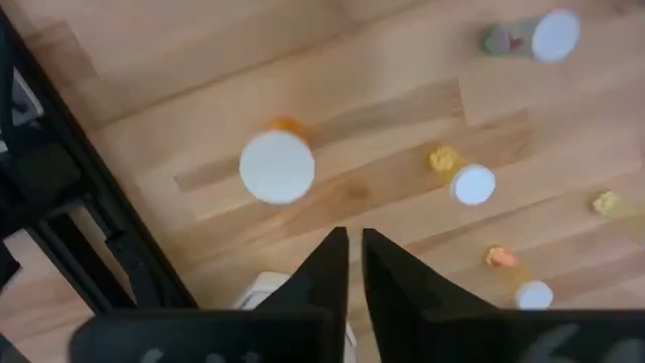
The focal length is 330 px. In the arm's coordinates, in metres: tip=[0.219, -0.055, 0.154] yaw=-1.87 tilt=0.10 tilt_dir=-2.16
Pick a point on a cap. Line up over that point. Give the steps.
Cap: pixel (276, 160)
Spot straight below the gripper: (319, 135)
Error right in the picture ≈ -0.030 m
Error up in the picture ≈ -0.001 m
Picture right, in the arm's axes = (cos(yaw), sin(yaw)) = (cos(-1.87), sin(-1.87)) = (-0.295, -0.956)
Picture up, in the arm's axes = (-sin(yaw), cos(yaw)) = (0.956, -0.295)
Move = error right * picture right + error up * picture up = -0.030 * (-0.295, -0.956) + (-0.001) * (0.956, -0.295) = (0.008, 0.029) m
New position = tip + move = (0.219, -0.055) + (0.008, 0.029) = (0.227, -0.026) m
Length of the move = sqrt(0.008^2 + 0.029^2) = 0.030 m
Lined up before moving (within 0.02 m)? 0.030 >= 0.02, so no
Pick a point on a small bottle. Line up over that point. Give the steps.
Small bottle: pixel (531, 291)
Spot straight below the gripper: (319, 135)
Error right in the picture ≈ 0.156 m
Error up in the picture ≈ -0.110 m
Picture right, in the arm's axes = (cos(yaw), sin(yaw)) = (cos(-1.87), sin(-1.87)) = (-0.295, -0.956)
Picture up, in the arm's axes = (-sin(yaw), cos(yaw)) = (0.956, -0.295)
Move = error right * picture right + error up * picture up = 0.156 * (-0.295, -0.956) + (-0.110) * (0.956, -0.295) = (-0.151, -0.117) m
New position = tip + move = (0.219, -0.055) + (-0.151, -0.117) = (0.068, -0.172) m
Length of the move = sqrt((-0.151)^2 + (-0.117)^2) = 0.191 m
Lined up before moving (within 0.02 m)? 0.191 >= 0.02, so no
